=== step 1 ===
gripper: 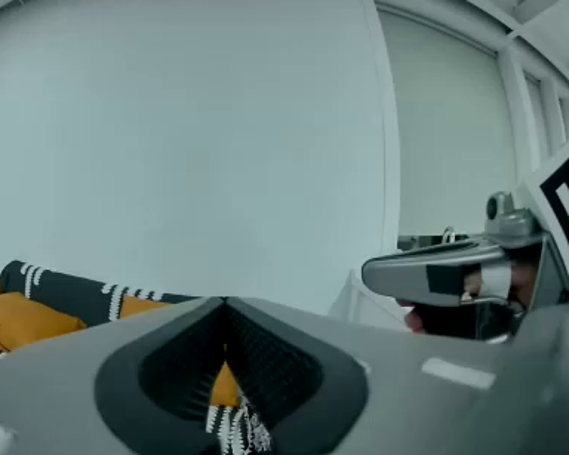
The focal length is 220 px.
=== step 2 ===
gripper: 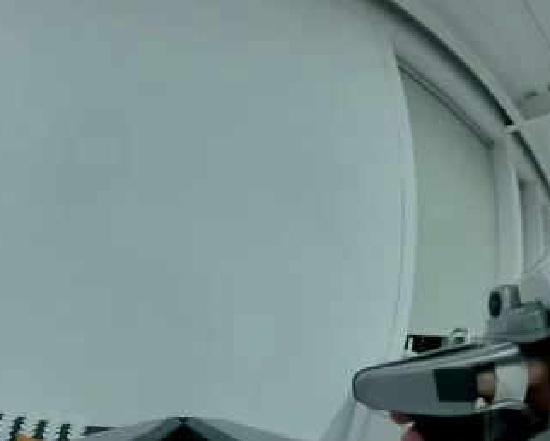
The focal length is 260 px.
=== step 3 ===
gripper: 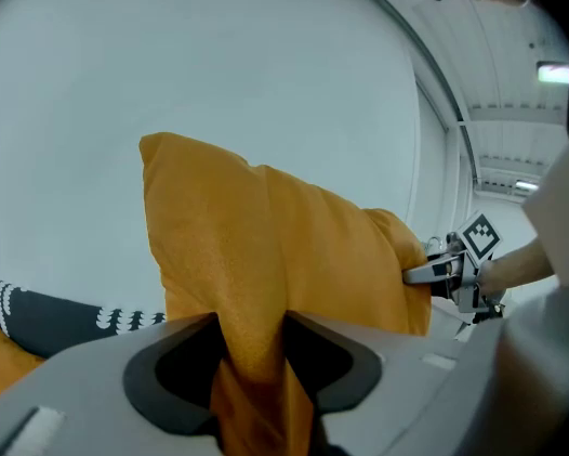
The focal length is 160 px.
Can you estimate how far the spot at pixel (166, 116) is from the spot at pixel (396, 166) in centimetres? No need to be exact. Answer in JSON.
{"result_cm": 97}
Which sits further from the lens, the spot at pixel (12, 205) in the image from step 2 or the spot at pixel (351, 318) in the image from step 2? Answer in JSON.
{"result": "spot at pixel (351, 318) in the image from step 2"}
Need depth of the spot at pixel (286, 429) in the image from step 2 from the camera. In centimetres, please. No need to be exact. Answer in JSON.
{"result_cm": 68}
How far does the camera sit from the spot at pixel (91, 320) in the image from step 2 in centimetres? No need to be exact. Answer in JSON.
{"result_cm": 49}
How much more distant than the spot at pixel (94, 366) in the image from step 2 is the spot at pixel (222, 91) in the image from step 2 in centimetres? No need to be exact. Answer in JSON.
{"result_cm": 35}
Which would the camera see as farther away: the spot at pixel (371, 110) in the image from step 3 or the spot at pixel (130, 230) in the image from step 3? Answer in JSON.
{"result": "spot at pixel (371, 110) in the image from step 3"}
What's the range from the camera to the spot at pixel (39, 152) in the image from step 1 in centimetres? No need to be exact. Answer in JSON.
{"result_cm": 74}
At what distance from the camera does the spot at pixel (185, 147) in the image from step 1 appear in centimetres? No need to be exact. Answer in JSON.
{"result_cm": 91}
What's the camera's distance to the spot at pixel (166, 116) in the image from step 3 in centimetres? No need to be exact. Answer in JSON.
{"result_cm": 29}
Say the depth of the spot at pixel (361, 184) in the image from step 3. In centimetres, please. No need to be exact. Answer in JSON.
{"result_cm": 63}
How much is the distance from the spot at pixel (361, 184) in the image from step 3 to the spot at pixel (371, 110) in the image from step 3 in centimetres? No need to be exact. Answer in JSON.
{"result_cm": 35}
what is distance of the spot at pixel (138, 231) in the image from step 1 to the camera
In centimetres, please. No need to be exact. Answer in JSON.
{"result_cm": 91}
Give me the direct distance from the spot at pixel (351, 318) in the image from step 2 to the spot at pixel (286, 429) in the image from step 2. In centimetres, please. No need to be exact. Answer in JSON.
{"result_cm": 43}
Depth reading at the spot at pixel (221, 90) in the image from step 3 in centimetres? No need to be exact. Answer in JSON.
{"result_cm": 34}
